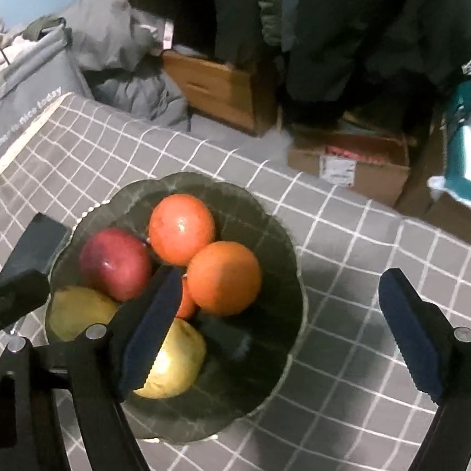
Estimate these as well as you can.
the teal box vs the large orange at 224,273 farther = teal box
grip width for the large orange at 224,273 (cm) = 5.8
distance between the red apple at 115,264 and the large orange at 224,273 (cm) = 9.6
